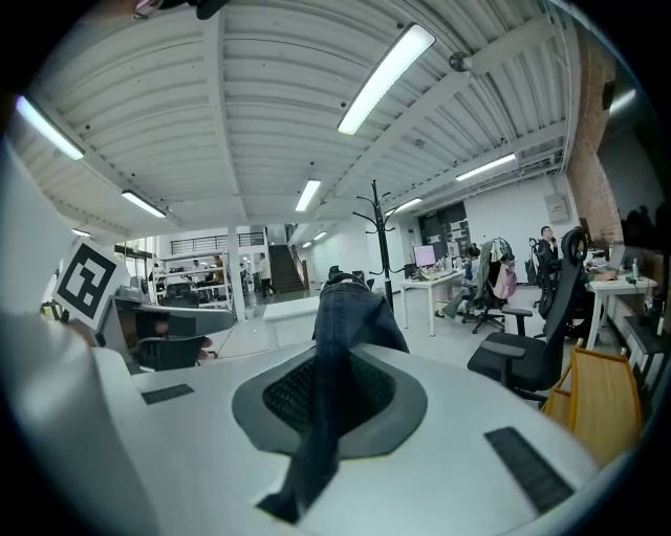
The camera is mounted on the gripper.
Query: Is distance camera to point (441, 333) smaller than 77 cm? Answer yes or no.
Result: no
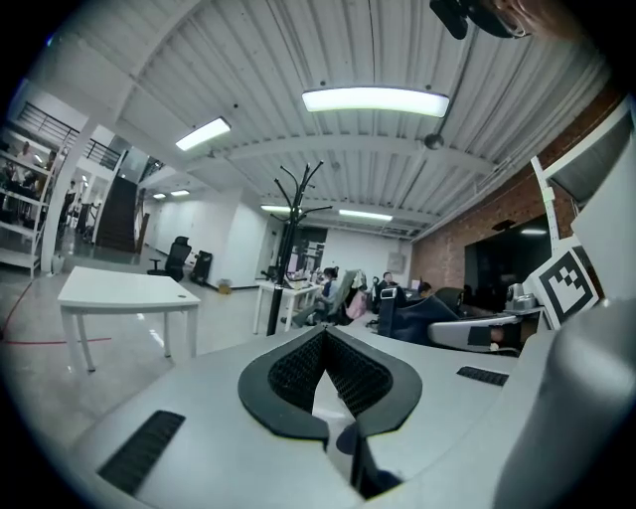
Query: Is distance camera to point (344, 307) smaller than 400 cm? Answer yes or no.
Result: yes
